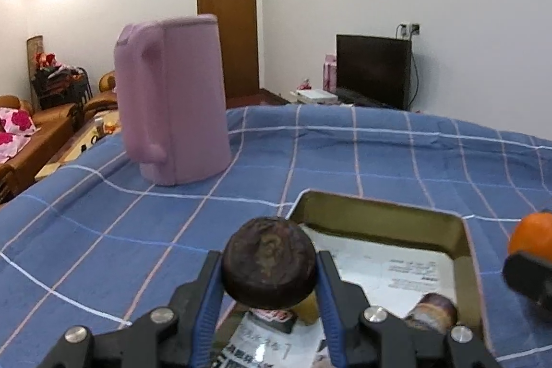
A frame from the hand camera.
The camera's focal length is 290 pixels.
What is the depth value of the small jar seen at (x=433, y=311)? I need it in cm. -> Approximately 14.7 centimeters.
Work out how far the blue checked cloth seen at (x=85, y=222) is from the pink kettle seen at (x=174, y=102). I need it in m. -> The distance is about 0.175 meters.
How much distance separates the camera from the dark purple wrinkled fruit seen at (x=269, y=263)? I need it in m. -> About 0.104 meters from the camera.
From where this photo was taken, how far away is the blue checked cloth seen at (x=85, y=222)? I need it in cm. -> 28.4 centimeters, roughly.
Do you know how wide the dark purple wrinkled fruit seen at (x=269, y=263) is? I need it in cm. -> 3.6 centimeters, roughly.
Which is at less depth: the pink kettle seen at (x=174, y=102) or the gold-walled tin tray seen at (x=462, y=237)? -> The gold-walled tin tray.
